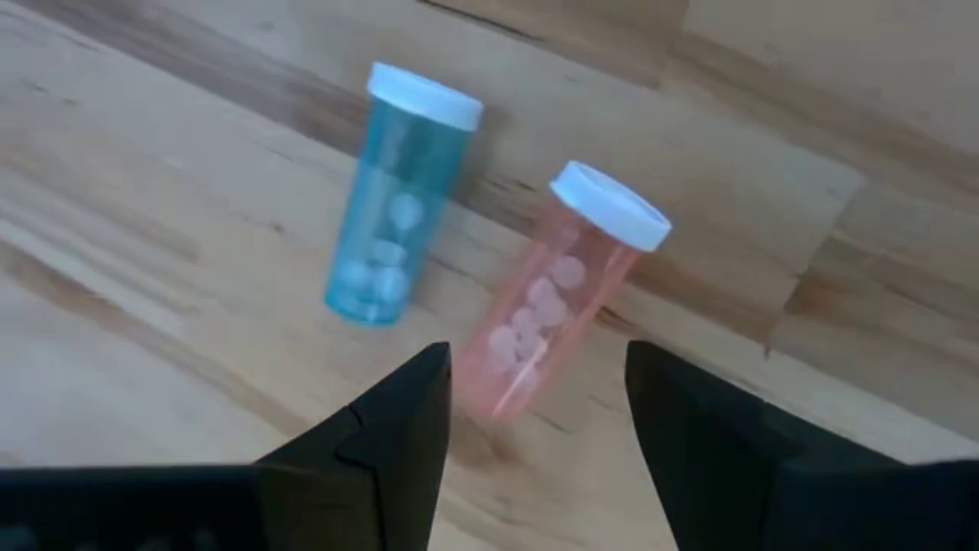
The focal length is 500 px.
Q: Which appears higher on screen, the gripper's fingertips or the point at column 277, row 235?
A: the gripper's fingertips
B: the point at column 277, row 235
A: B
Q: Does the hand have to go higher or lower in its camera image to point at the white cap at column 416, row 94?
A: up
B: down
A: A
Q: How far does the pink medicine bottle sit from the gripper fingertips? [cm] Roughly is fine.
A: 3 cm
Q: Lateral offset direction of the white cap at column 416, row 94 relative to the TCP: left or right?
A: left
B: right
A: A
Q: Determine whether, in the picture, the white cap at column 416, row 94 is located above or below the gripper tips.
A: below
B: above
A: B
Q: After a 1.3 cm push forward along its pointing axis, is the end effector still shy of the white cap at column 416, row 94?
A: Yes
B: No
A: A
